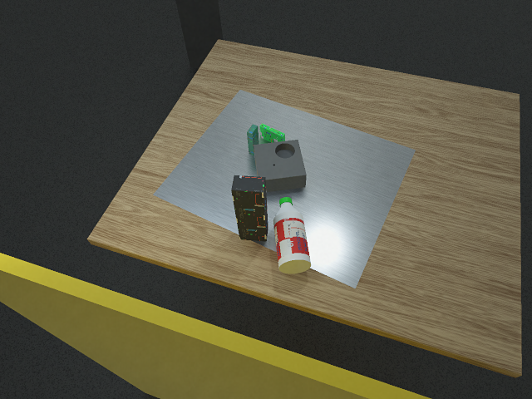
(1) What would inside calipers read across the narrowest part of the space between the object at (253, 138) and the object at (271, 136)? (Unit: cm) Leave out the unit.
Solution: 3.4
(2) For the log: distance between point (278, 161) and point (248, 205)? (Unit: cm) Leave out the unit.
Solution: 22.5
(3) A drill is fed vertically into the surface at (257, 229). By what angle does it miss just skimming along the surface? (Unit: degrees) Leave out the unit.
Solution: 0
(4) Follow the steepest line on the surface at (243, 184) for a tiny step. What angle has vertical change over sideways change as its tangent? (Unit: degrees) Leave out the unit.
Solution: 0
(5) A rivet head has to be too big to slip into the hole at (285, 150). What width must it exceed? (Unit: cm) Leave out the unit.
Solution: 5.0
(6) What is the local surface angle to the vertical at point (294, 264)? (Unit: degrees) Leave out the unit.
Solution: 0
